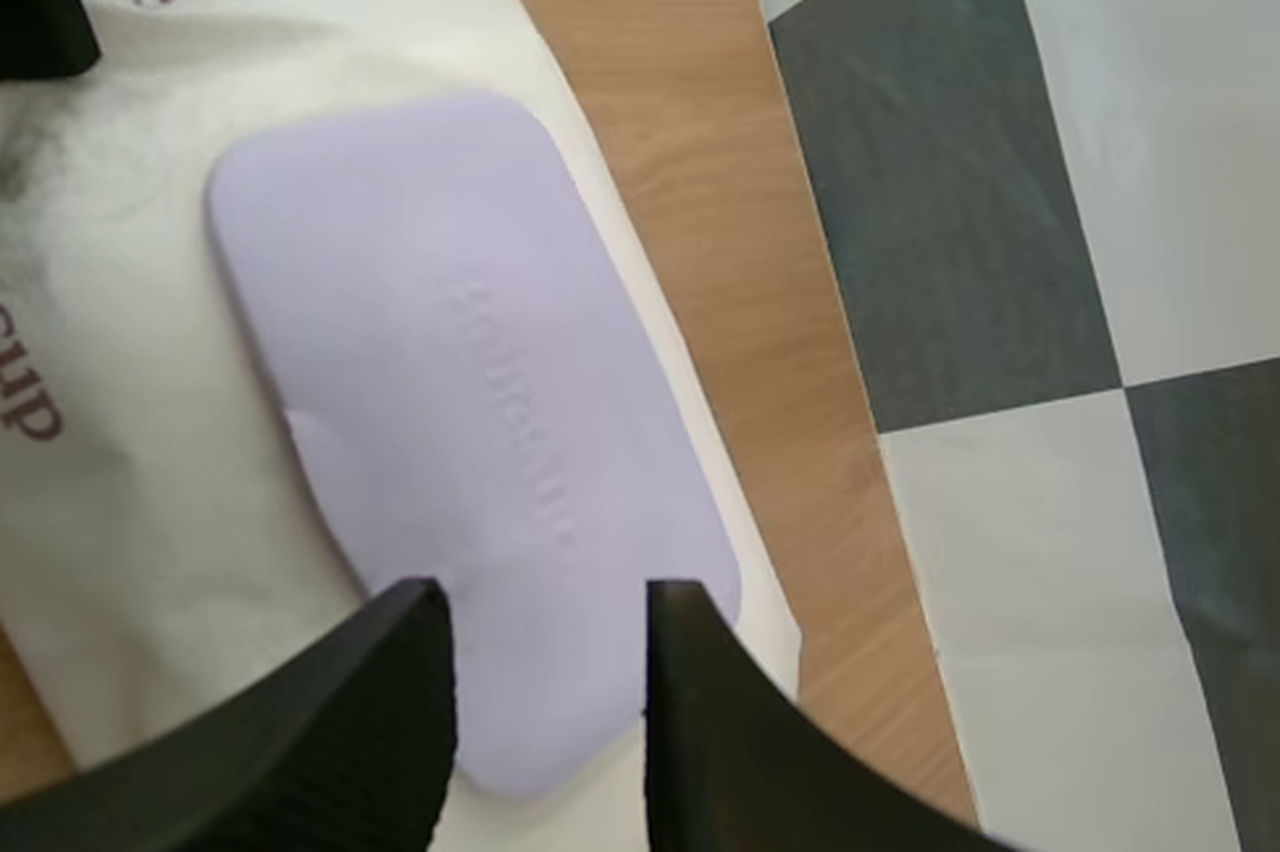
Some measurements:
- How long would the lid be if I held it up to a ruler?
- Probably 11.1 centimeters.
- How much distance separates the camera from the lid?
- Its depth is about 16.4 centimeters.
